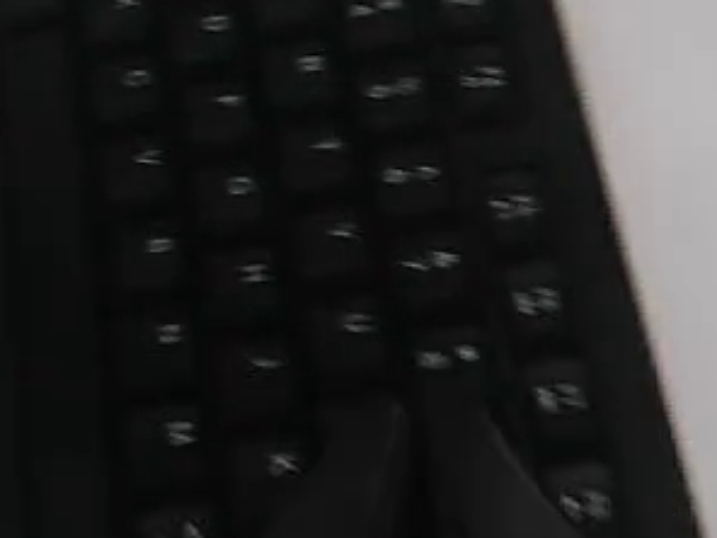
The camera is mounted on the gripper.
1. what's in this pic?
A blurry close-up of a black keyboard with white markings on its keys, lying next to a pale surface.
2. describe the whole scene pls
A black keyboard with white key markings fills most of the frame, tilted so its rows run up and down the image. Two dark finger-like shapes, probably the gripper's, come in from the bottom edge over the keys. A pale, plain surface shows along the right side, and the whole image is dim and blurry.
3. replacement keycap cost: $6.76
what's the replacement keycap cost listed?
It's listed at $6.76.
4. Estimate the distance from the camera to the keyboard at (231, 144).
9.9 inches
